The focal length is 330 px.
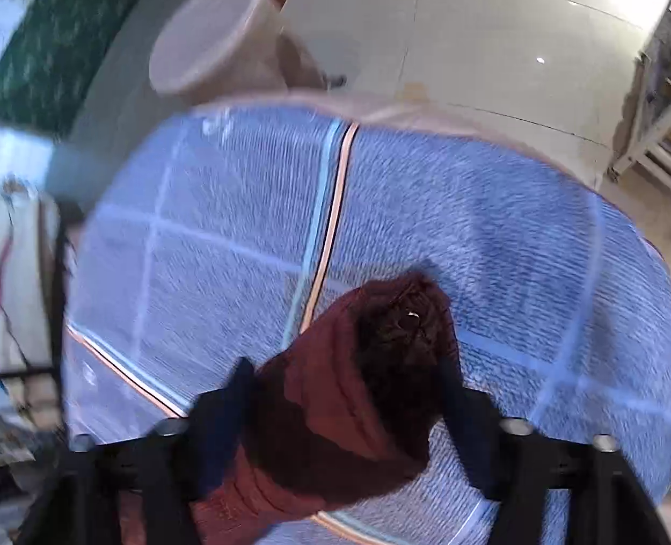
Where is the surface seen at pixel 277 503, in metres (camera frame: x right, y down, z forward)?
(-0.022, 0.086, 0.100)

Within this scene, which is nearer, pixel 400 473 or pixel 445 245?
pixel 400 473

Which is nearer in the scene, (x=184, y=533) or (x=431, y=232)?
(x=184, y=533)

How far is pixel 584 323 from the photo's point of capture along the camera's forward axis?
0.459 feet

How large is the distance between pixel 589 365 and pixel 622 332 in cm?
2.8

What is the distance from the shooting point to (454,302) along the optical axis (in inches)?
6.64

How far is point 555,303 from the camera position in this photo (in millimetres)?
147

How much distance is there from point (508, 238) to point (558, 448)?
0.407ft

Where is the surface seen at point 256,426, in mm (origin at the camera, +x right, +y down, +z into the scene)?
(-29, 56, 108)

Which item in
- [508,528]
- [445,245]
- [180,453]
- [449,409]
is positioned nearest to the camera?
[508,528]

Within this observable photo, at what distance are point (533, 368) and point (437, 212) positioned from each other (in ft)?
0.336

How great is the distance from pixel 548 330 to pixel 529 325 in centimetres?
1.2

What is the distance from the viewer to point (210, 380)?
9.36 inches

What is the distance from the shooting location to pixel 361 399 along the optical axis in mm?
95

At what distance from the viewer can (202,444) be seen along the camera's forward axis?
71mm

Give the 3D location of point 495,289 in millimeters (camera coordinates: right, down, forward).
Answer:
(85, 9, 161)

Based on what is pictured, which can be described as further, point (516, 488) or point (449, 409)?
point (449, 409)

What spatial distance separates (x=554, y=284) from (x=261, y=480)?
16.7 cm

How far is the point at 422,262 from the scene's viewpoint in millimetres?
179

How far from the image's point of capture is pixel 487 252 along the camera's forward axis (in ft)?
0.540

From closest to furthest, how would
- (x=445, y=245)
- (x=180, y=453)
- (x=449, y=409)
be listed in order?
(x=180, y=453)
(x=449, y=409)
(x=445, y=245)

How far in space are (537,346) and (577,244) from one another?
0.196 feet

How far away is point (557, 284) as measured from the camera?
0.147 metres
